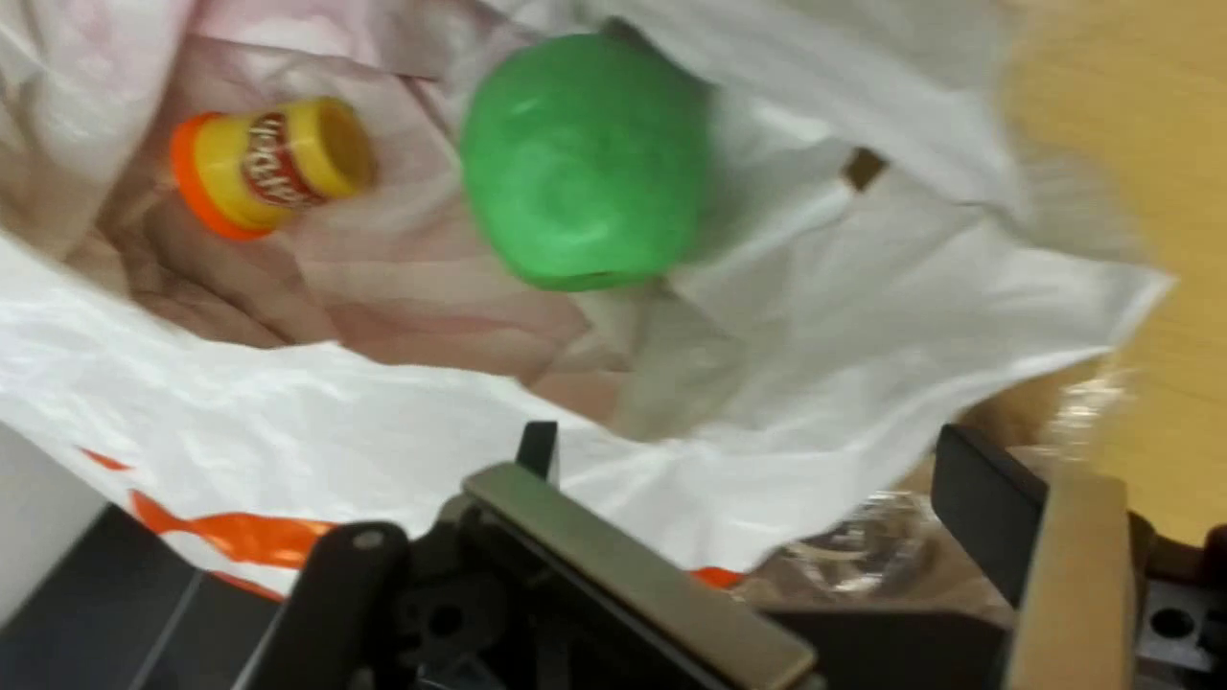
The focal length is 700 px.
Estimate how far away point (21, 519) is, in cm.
31.1
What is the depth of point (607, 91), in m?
0.193
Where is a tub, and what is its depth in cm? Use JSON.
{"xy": [274, 169], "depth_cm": 25.5}
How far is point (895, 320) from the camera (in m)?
0.188
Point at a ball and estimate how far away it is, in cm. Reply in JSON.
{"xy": [585, 163], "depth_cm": 19.3}
